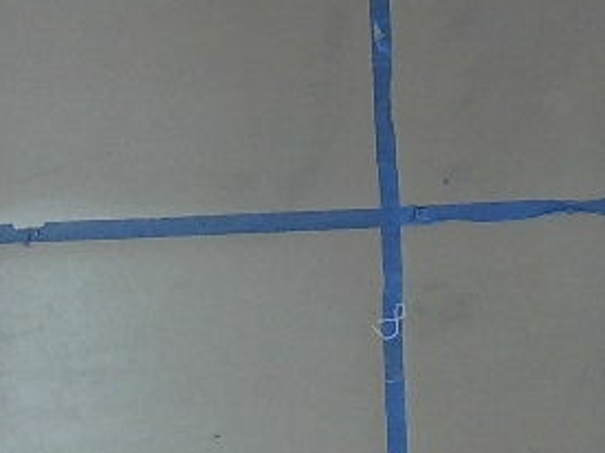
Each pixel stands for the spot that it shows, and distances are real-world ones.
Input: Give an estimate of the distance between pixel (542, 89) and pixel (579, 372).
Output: It comes to 14.7 cm.
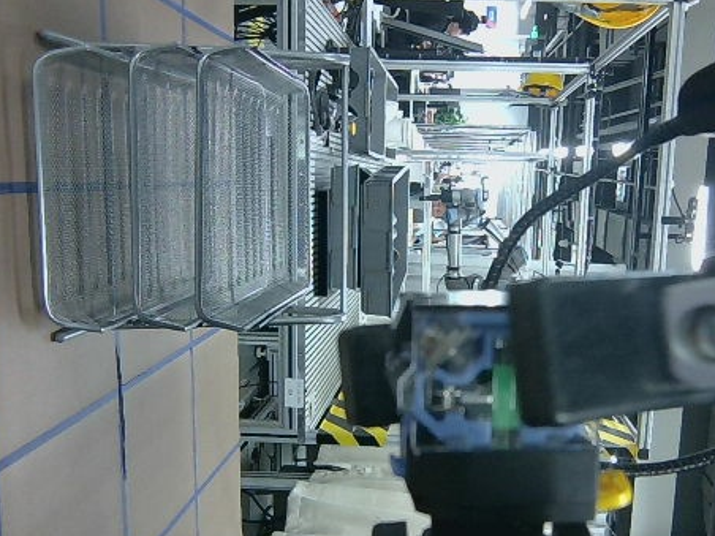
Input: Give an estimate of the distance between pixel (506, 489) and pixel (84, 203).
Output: It comes to 72.8 cm.
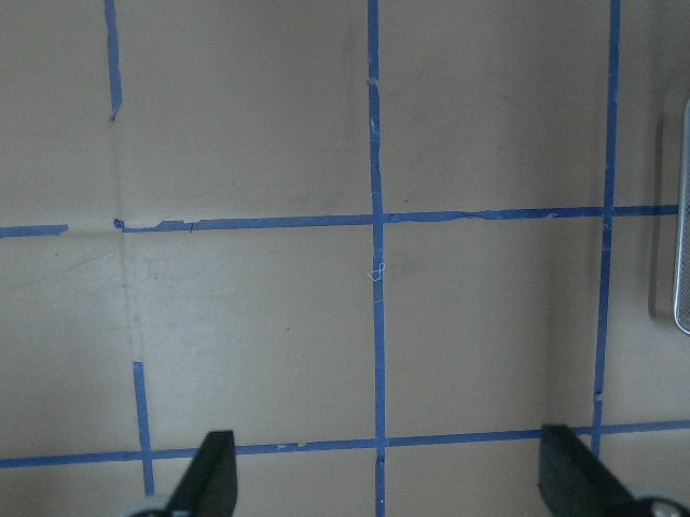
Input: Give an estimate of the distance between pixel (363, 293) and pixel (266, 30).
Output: It comes to 26.9 cm.
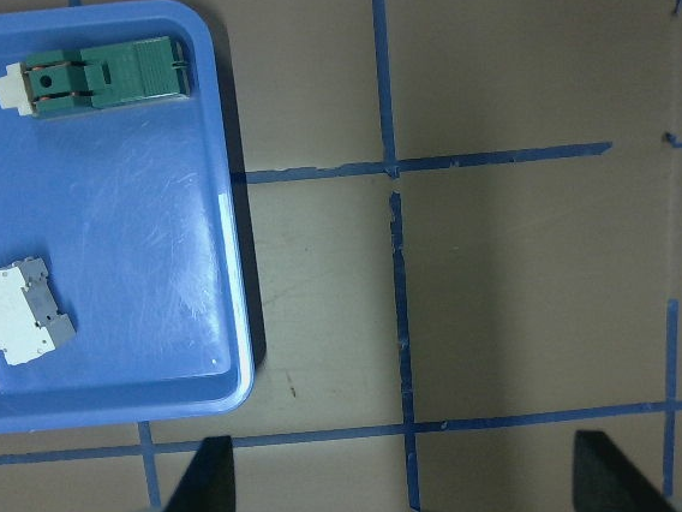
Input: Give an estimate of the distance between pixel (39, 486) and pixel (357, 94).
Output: It comes to 45.7 cm.
